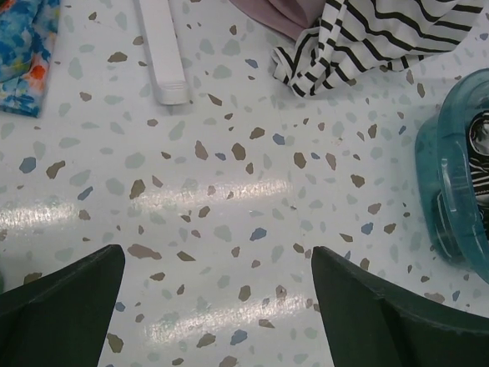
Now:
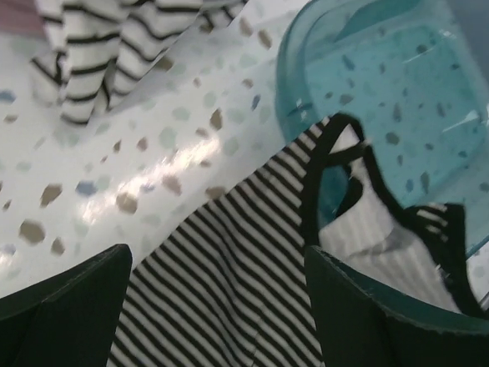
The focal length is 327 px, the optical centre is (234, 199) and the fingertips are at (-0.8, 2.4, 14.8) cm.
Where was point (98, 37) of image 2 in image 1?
[338, 46]
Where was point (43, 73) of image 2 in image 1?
[285, 58]
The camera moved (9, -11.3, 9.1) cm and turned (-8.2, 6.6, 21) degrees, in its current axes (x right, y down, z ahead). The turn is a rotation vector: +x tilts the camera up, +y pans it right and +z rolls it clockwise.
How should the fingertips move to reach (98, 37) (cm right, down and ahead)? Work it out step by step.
Same point in image 1: (338, 46)
Lens distortion: small
Without the rotation = (338, 46) rotated by (8.2, -6.6, -21) degrees = (232, -34)
Shift in x = 232 − 98 = 134 px
Pixels from centre = 232 − 234 = -2 px
Depth = (focal length × move right − pixels from centre × move ahead) / shift = (327 × 9 − (-2) × 9.1) / 134 = (2943 − (-18.2)) / 134 = 2961.2 / 134 = 22.1 cm
Right of the camera ≈ -9.3 cm
Down from the camera ≈ -11.1 cm
From the fingertips = (right, down, depth) − fingertips = (-9.3, -11.1, 22.1) − (-0.8, 2.4, 14.8) = (-8.5, -13.5, 7.3) cm
Between the fingers? no
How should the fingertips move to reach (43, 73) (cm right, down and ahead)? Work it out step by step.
Same point in image 1: (285, 58)
Lens distortion: small
Without the rotation = (285, 58) rotated by (8.2, -6.6, -21) degrees = (183, -3)
Shift in x = 183 − 43 = 140 px
Pixels from centre = 183 − 234 = -51 px
Depth = (focal length × move right − pixels from centre × move ahead) / shift = (327 × 9 − (-51) × 9.1) / 140 = (2943 − (-464.1)) / 140 = 3407.1 / 140 = 24.3 cm
Right of the camera ≈ -14.4 cm
Down from the camera ≈ -9.5 cm
From the fingertips = (right, down, depth) − fingertips = (-14.4, -9.5, 24.3) − (-0.8, 2.4, 14.8) = (-13.6, -11.9, 9.5) cm
Between the fingers? no
